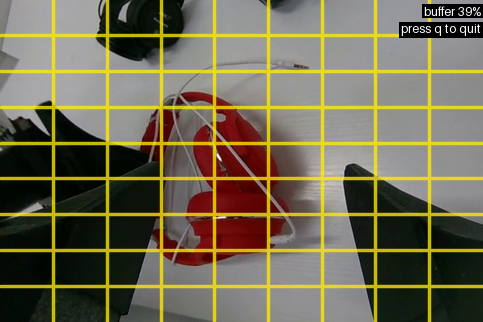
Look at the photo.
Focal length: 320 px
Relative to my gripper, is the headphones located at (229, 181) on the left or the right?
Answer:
left
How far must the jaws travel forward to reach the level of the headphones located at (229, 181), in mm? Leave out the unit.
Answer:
55
